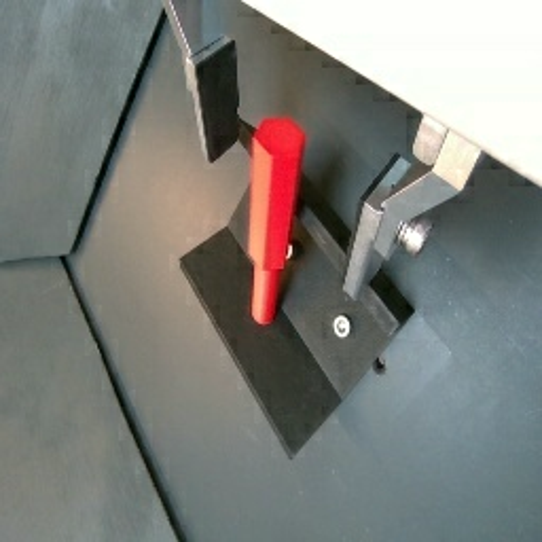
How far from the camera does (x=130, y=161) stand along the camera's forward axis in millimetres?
310

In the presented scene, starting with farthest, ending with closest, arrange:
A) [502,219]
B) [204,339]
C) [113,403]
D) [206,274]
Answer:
[113,403] > [204,339] > [206,274] > [502,219]

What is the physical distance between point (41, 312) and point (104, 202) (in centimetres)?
11.0

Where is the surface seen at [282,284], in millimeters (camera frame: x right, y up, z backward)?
(12, -7, -218)

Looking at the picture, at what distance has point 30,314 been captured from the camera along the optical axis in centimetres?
33.6

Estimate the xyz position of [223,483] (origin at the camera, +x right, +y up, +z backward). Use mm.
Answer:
(-32, -124, -255)

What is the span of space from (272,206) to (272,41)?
0.13m

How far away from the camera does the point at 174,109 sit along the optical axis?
279mm

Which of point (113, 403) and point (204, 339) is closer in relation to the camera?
point (204, 339)

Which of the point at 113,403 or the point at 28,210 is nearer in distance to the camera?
the point at 113,403

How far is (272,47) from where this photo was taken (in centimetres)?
22.9

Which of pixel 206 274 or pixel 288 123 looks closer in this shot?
pixel 288 123

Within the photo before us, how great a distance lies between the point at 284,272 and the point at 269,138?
9.2 cm

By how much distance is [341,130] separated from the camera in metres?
0.20

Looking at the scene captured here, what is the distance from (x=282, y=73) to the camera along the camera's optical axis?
22.5cm

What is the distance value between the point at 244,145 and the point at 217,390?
0.478ft

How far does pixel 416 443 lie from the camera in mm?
183

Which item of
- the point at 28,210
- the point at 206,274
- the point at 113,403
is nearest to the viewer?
the point at 206,274

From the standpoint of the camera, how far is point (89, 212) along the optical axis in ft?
1.14

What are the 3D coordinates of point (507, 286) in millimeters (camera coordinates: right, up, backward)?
(119, -6, -160)

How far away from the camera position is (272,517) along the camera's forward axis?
23.2cm

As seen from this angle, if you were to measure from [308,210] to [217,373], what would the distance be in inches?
5.45
